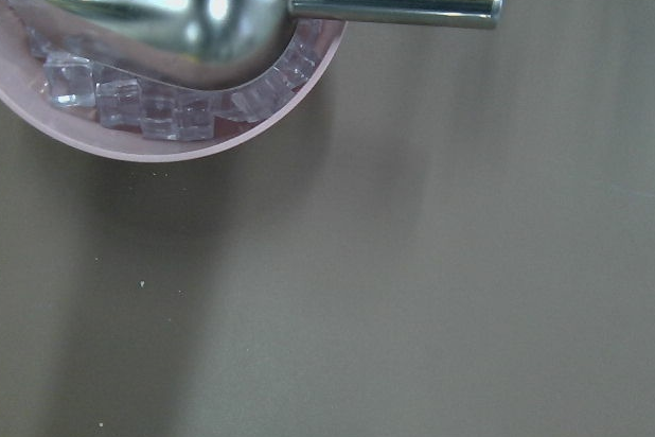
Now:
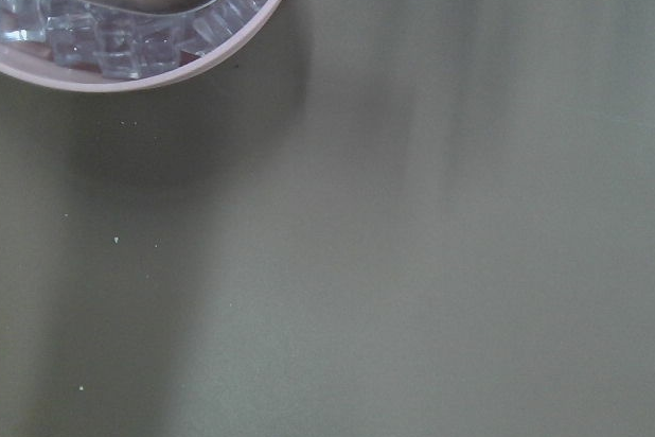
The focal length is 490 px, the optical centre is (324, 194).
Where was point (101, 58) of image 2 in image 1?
[143, 122]
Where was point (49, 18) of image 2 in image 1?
[98, 84]
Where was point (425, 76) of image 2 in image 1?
[438, 140]
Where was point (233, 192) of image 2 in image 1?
[255, 242]
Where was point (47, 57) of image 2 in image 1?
[93, 119]
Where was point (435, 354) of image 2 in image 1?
[439, 401]
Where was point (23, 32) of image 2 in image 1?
[74, 96]
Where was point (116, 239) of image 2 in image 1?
[142, 282]
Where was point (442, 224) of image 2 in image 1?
[450, 278]
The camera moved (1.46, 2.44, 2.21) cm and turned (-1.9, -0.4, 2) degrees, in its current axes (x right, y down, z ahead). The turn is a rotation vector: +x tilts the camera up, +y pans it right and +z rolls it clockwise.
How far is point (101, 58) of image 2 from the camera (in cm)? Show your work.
Same point in image 1: (143, 122)
Lens distortion: small
Without the rotation = (143, 122) rotated by (1.9, 0.4, -2) degrees = (143, 112)
Shift in y = 112 - 58 = 54 px
Pixels from centre = 112 - 194 = -82 px
Depth = (focal length * move down - pixels from centre * move ahead) / shift = (490 * 2.44 - (-82) * 2.21) / 54 = (1195.6 - (-181.22)) / 54 = 1376.82 / 54 = 25.5 cm
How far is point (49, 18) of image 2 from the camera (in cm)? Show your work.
Same point in image 1: (98, 84)
Lens distortion: small
Without the rotation = (98, 84) rotated by (1.9, 0.4, -2) degrees = (96, 75)
Shift in y = 75 - 18 = 57 px
Pixels from centre = 75 - 194 = -119 px
Depth = (focal length * move down - pixels from centre * move ahead) / shift = (490 * 2.44 - (-119) * 2.21) / 57 = (1195.6 - (-262.99)) / 57 = 1458.59 / 57 = 25.6 cm
